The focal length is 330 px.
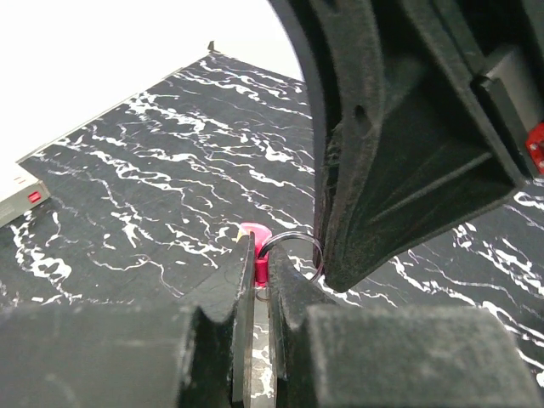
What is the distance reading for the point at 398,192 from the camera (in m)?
0.120

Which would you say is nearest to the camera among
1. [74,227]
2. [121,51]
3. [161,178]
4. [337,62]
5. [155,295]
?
[337,62]

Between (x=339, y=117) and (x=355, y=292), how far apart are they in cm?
27.7

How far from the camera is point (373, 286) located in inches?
14.18

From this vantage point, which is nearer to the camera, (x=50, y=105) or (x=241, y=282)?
(x=241, y=282)

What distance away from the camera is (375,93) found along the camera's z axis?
86 mm

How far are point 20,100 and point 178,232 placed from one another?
1.001ft

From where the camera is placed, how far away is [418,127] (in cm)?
10.8

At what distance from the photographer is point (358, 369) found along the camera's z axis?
3.0 centimetres

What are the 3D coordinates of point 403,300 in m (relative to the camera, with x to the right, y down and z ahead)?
(0.145, 0.100, 0.350)

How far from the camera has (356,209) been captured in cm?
12.0

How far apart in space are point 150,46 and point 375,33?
0.644m

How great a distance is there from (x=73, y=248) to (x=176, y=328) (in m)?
0.395

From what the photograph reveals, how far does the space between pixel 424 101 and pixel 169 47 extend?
67.0 centimetres

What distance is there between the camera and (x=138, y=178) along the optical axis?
1.474 ft

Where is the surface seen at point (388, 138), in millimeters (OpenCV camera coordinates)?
(39, -22, 107)

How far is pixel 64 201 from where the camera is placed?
414 mm

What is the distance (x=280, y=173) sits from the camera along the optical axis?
47.5cm

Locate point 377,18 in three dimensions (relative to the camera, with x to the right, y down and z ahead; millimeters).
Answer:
(28, -48, 84)

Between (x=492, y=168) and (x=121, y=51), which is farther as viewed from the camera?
(x=121, y=51)

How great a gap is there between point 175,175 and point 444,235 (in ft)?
1.178

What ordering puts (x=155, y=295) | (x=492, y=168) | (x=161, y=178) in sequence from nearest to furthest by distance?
(x=492, y=168) < (x=155, y=295) < (x=161, y=178)

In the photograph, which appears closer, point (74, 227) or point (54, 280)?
point (54, 280)
